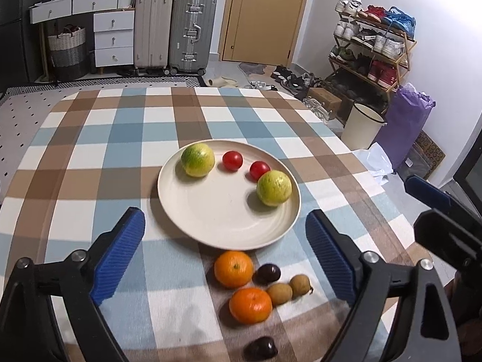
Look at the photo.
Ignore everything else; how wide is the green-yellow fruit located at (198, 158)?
Close to 0.048 m.
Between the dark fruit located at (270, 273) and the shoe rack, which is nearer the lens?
That's the dark fruit.
